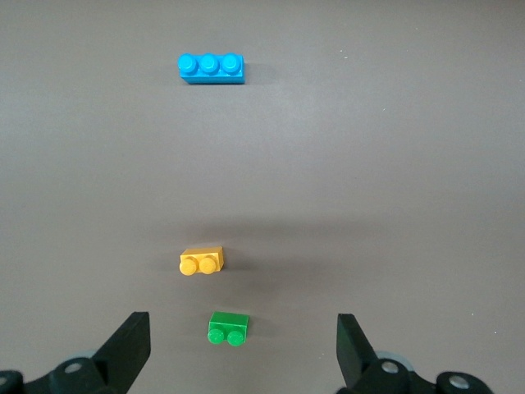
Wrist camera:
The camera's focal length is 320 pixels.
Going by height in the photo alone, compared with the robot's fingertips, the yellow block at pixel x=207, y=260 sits higher.
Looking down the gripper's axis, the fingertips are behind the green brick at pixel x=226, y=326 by 35 cm.
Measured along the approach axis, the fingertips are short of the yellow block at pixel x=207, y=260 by 33 cm.
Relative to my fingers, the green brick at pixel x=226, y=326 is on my left.
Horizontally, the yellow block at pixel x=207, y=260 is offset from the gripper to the left.
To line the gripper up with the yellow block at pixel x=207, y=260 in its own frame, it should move 8 cm to the left and 6 cm down.
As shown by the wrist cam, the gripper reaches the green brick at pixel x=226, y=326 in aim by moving down.
